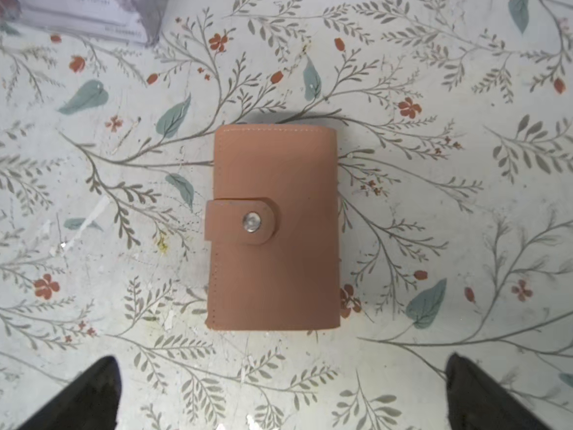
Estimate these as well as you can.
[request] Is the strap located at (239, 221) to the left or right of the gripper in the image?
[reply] Left
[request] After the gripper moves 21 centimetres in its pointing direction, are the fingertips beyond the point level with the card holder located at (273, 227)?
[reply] Yes
